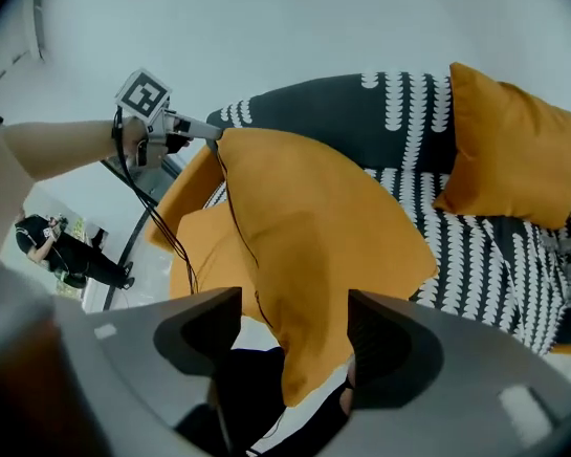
How do the surface at [273, 75] and the surface at [215, 164] compare, which is closer to the camera?
Should be the surface at [273, 75].
The surface at [402, 181] or the surface at [171, 164], farther from camera?
The farther one is the surface at [171, 164].
How far away does the surface at [325, 124] sit from the point where this was shot, in centimetres?
44.2 centimeters from the camera.
From this vantage point, how far off is the surface at [330, 99], in centimetres?
It's about 37.6 centimeters away.
At what distance from the camera does the surface at [309, 74] appear, in centimetres?
37.8 centimeters.
Based on this photo, what's the distance between the surface at [330, 99] and the surface at [309, 74], in centimetres?
About 12.5 centimeters apart.
Length of the straight line joining the surface at [215, 164] and the surface at [273, 75], in centimetres?
Straight line: 51.3 centimeters.
